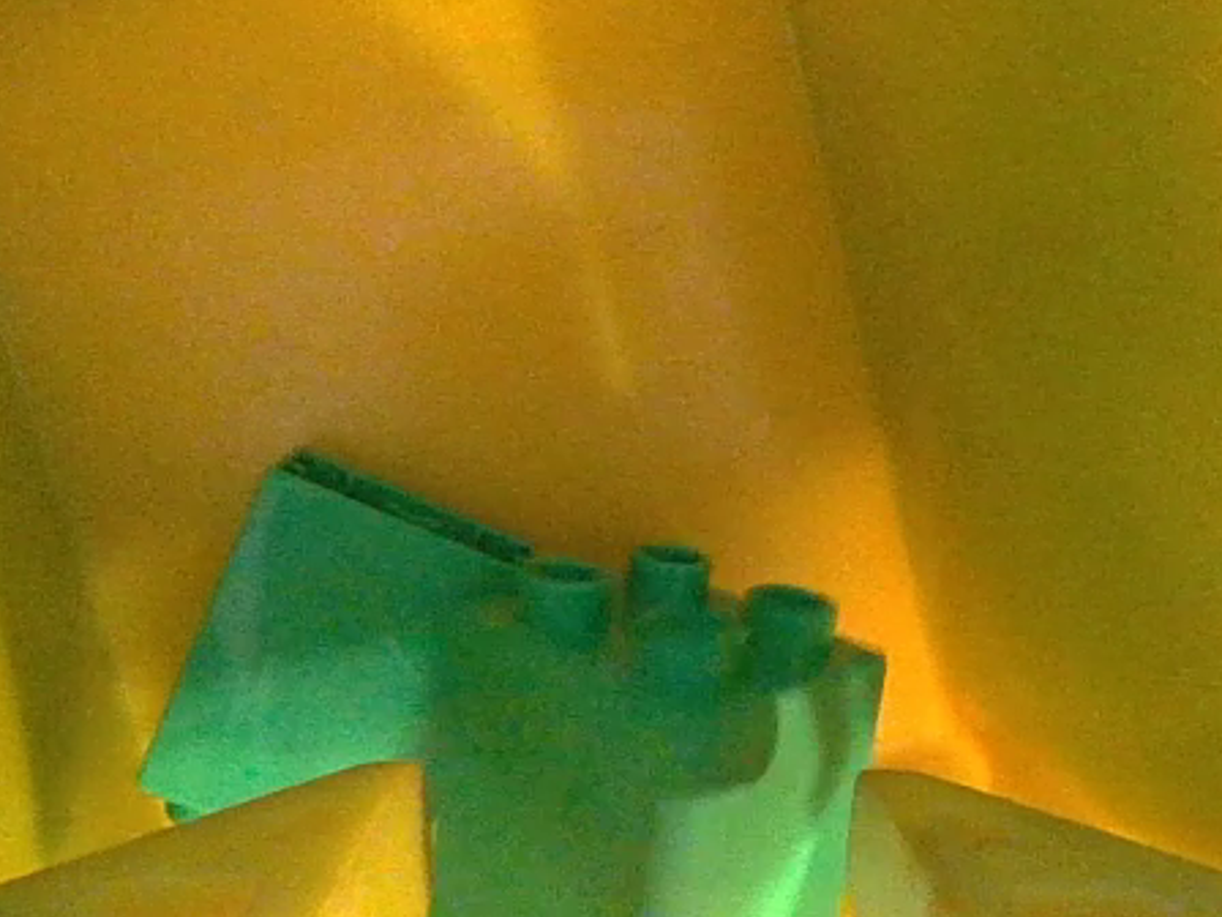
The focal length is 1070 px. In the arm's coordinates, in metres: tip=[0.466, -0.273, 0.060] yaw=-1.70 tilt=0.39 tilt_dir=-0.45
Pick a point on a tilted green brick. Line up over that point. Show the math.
Tilted green brick: pixel (568, 738)
Going straight down, the gripper lands at: (636, 825)
Gap right in the picture ≈ -0.006 m
Gap up in the picture ≈ 0.006 m
Picture right, in the arm's axes = (cos(yaw), sin(yaw)) = (cos(-1.70), sin(-1.70)) = (-0.129, -0.992)
Picture up, in the arm's axes = (-sin(yaw), cos(yaw)) = (0.992, -0.129)
Move = gap right · picture right + gap up · picture up = -0.006 · (-0.129, -0.992) + 0.006 · (0.992, -0.129) = (0.007, 0.005) m
Target = tip + move = (0.466, -0.273) + (0.007, 0.005) = (0.473, -0.268) m
Length of the move = √(0.007² + 0.005²) = 0.009 m
Already lined up (within 0.02 m)? 0.009 < 0.02, so yes
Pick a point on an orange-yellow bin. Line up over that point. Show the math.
Orange-yellow bin: pixel (1114, 192)
Going straight down, the gripper lands at: (636, 825)
Gap right in the picture ≈ 0.032 m
Gap up in the picture ≈ 0.053 m
Picture right, in the arm's axes = (cos(yaw), sin(yaw)) = (cos(-1.70), sin(-1.70)) = (-0.129, -0.992)
Picture up, in the arm's axes = (-sin(yaw), cos(yaw)) = (0.992, -0.129)
Move = gap right · picture right + gap up · picture up = 0.032 · (-0.129, -0.992) + 0.053 · (0.992, -0.129) = (0.048, -0.039) m
Target = tip + move = (0.466, -0.273) + (0.048, -0.039) = (0.514, -0.312) m
Length of the move = √(0.048² + (-0.039)²) = 0.062 m
Already lined up (within 0.02 m)? 0.062 ≥ 0.02, so no
